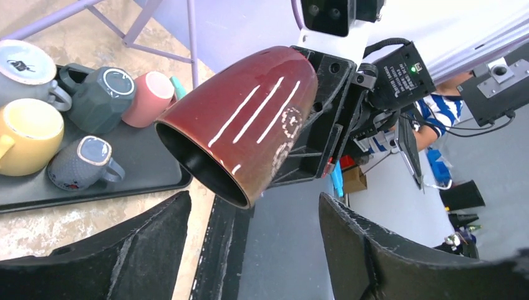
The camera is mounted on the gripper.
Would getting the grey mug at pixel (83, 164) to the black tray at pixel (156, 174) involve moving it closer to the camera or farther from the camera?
farther
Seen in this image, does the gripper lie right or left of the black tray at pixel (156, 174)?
right
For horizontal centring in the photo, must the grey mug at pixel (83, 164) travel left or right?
right
